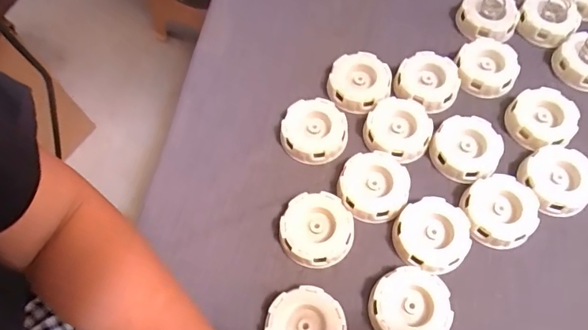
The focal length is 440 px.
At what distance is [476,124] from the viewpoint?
1.348ft

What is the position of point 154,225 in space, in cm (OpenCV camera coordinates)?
(-12.0, 5.2, 38.8)

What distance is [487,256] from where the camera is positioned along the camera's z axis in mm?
374

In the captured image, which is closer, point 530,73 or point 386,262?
point 386,262

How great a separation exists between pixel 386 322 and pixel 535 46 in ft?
1.147

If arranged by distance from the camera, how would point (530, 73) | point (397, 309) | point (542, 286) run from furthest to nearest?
point (530, 73) > point (542, 286) > point (397, 309)

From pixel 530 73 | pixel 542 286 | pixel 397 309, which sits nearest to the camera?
pixel 397 309

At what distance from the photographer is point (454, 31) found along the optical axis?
502mm

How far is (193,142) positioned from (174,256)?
112 millimetres

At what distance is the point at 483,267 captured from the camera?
37.3 cm

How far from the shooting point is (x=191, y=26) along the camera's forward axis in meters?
1.190

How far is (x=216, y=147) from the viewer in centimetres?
43.0

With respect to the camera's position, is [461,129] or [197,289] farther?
[461,129]

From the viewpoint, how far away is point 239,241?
1.263ft

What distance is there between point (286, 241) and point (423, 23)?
319mm

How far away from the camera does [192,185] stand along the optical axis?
16.08 inches

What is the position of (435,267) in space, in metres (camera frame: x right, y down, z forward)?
(0.115, 0.084, 0.357)

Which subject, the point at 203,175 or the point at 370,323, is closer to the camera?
the point at 370,323

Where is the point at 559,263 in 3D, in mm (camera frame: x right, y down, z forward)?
(234, 87, 379)

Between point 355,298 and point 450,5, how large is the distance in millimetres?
362

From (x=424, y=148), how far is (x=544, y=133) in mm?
115

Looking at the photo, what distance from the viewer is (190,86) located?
1.513 feet

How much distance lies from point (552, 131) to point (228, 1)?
39.2 centimetres
